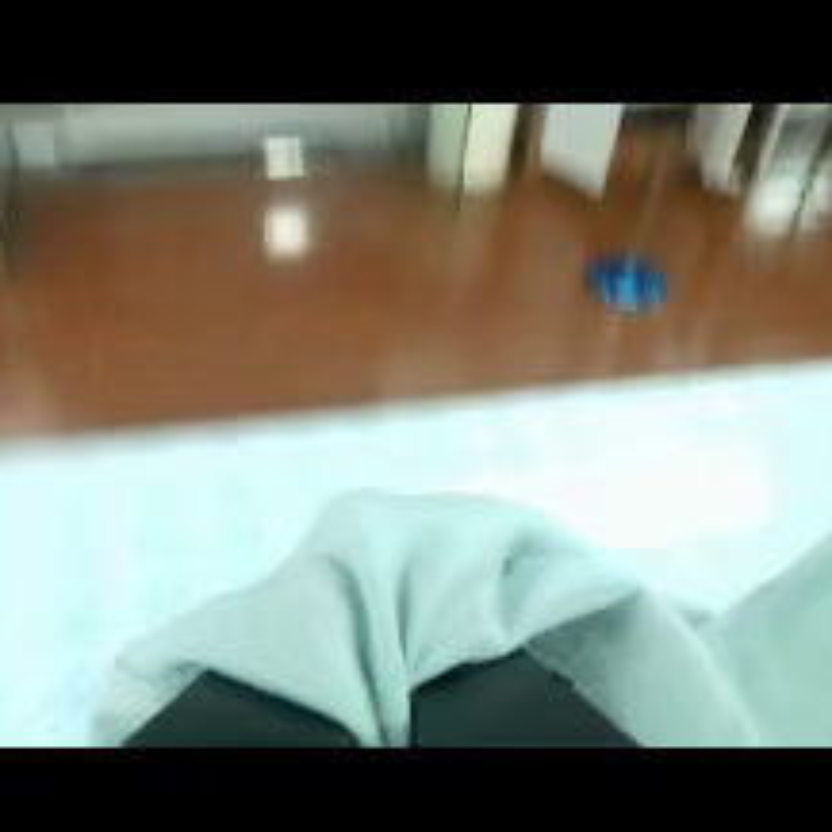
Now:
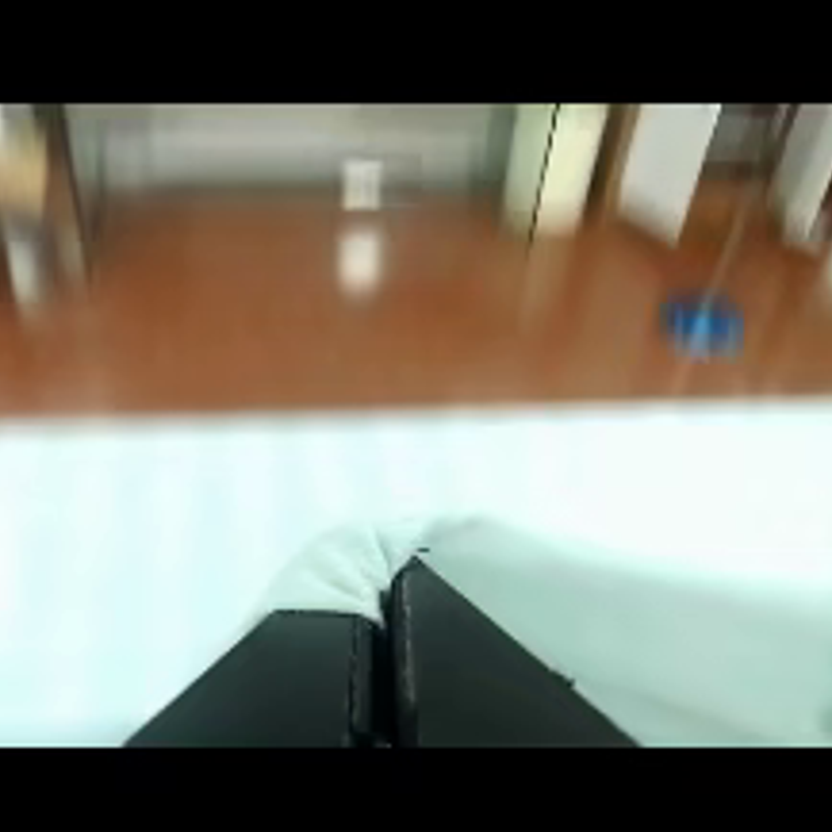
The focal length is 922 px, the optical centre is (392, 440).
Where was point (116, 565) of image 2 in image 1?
[72, 590]
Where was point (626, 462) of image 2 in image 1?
[564, 439]
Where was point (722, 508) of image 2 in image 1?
[658, 478]
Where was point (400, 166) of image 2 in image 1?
[321, 133]
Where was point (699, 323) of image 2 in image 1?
[627, 276]
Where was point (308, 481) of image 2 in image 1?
[255, 486]
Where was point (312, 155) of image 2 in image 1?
[230, 126]
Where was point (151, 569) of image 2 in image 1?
[107, 591]
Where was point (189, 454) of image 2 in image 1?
[134, 468]
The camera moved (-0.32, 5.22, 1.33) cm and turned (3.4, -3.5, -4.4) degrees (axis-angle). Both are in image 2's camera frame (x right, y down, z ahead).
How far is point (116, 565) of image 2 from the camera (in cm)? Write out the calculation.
Same point in image 1: (72, 590)
Lens distortion: small
Without the rotation = (72, 590) rotated by (-3.4, 3.5, 4.4) degrees = (118, 620)
Disparity in y = 620 - 565 = 55 px
Pixels from centre = 620 - 440 = 180 px
Depth = (focal length · move down - pixels from centre · move ahead) / disparity = (922 · 5.22 - 180 · 1.33) / 55 = (4812.84 - 239.4) / 55 = 4573.44 / 55 = 83.2 cm
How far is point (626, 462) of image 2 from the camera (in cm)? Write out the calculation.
Same point in image 1: (564, 439)
Lens distortion: small
Without the rotation = (564, 439) rotated by (-3.4, 3.5, 4.4) degrees = (621, 510)
Disparity in y = 510 - 462 = 48 px
Pixels from centre = 510 - 440 = 70 px
Depth = (focal length · move down - pixels from centre · move ahead) / disparity = (922 · 5.22 - 70 · 1.33) / 48 = (4812.84 - 93.1) / 48 = 4719.74 / 48 = 98.3 cm
